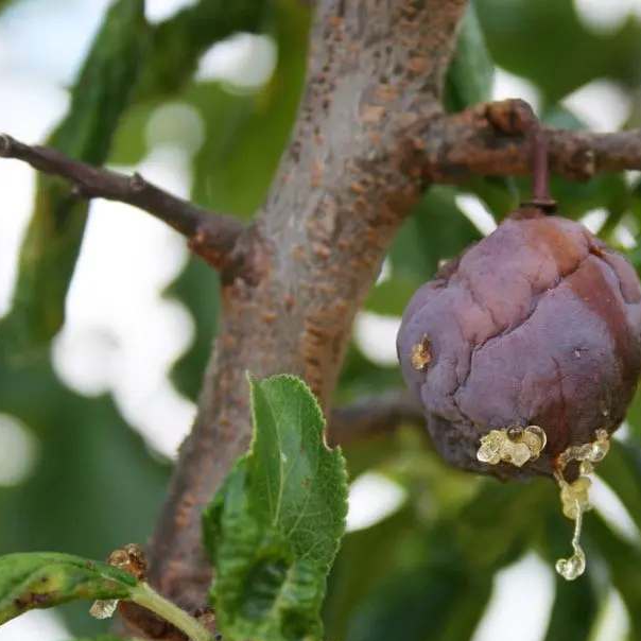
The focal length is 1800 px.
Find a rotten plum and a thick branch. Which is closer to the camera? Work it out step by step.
Rotten plum: pixel (527, 345), depth ≈ 22.7 cm
Thick branch: pixel (608, 153), depth ≈ 25.5 cm
Compare the depths: 22.7 < 25.5
Answer: rotten plum
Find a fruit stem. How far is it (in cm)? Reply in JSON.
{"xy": [538, 166], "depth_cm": 25.1}
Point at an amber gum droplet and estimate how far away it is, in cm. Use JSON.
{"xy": [578, 497], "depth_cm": 23.4}
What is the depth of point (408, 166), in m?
0.262
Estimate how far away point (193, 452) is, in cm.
25.9
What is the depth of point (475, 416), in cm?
23.1
